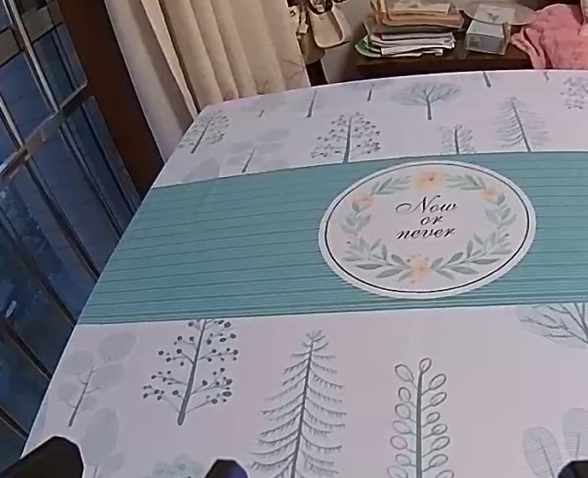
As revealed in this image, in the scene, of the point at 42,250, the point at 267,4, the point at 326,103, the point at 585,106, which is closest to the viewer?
the point at 585,106

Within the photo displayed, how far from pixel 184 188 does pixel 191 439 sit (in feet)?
1.17

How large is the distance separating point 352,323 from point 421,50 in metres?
1.05

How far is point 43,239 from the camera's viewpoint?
854mm

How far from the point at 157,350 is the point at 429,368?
237 millimetres

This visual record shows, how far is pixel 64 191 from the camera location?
3.004 feet

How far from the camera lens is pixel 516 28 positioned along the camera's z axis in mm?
1240

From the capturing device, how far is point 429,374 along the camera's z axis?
35.1cm

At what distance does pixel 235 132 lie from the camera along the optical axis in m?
0.73

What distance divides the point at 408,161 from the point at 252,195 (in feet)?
0.58

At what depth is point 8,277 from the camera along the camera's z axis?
768 mm

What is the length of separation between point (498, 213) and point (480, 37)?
0.92 m

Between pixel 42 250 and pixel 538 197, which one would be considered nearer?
pixel 538 197

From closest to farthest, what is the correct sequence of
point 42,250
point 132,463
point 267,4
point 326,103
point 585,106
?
point 132,463, point 585,106, point 326,103, point 42,250, point 267,4

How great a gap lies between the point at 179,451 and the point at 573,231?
37.9cm

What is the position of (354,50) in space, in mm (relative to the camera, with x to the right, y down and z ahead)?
(159, -576, 1516)

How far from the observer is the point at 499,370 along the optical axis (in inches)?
13.29

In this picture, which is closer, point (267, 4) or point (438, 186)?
point (438, 186)

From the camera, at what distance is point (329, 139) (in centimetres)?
64.5

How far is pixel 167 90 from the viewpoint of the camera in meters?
0.93

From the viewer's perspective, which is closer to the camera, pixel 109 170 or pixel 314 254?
pixel 314 254

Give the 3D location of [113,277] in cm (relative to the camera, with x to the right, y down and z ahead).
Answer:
(-19.9, 3.5, 55.0)

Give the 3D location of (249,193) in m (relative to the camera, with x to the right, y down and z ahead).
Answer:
(-0.051, -0.052, 0.596)
